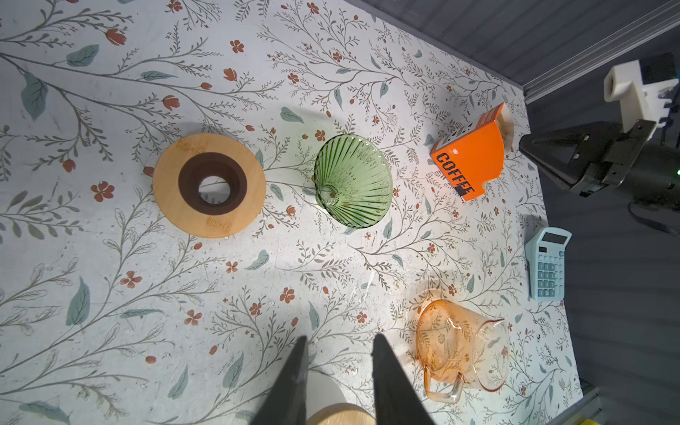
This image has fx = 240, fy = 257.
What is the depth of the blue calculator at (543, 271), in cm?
47.0
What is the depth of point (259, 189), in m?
0.256
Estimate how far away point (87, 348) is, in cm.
19.7
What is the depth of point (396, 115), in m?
0.410
